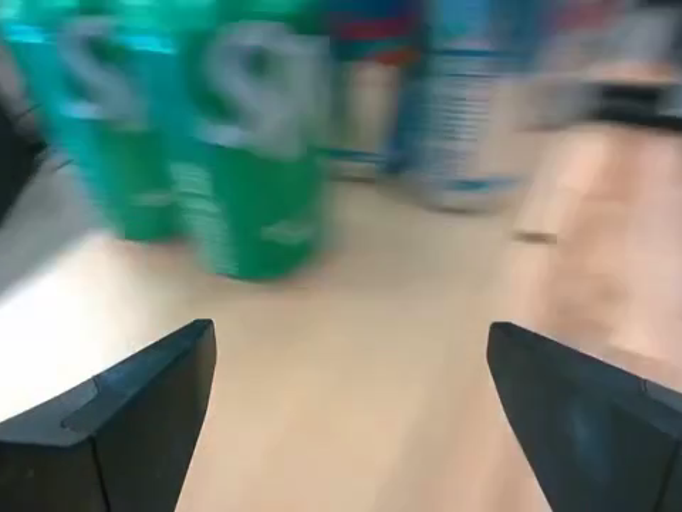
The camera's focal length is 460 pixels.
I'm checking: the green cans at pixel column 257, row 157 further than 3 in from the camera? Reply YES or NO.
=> YES.
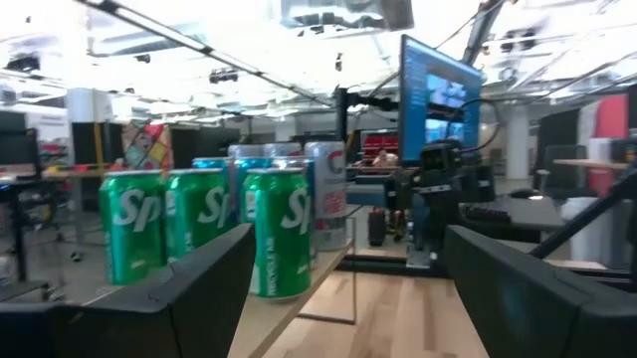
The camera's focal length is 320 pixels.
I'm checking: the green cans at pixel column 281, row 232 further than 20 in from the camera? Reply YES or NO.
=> NO.
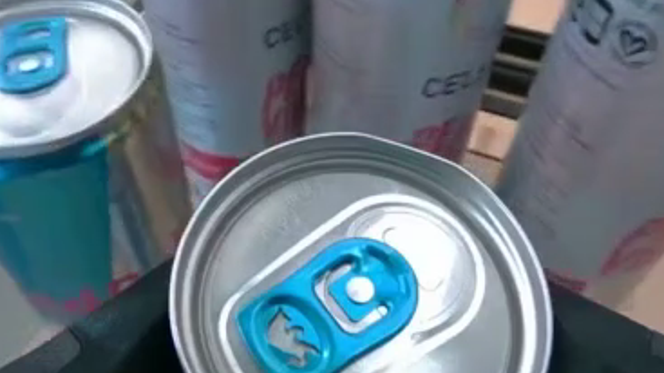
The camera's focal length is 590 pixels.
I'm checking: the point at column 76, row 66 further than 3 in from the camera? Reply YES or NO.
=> YES.
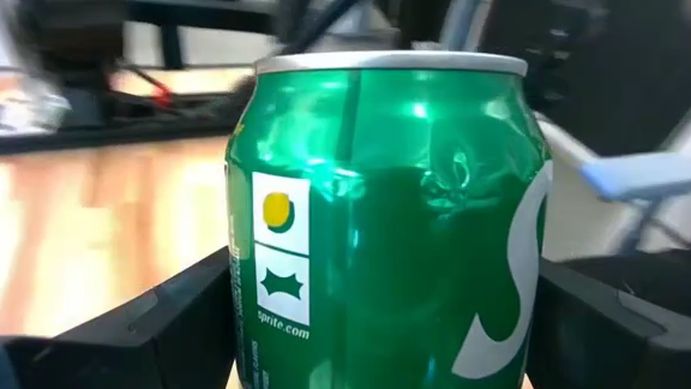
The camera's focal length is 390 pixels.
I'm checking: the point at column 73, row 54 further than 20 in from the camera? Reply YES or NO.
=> NO.
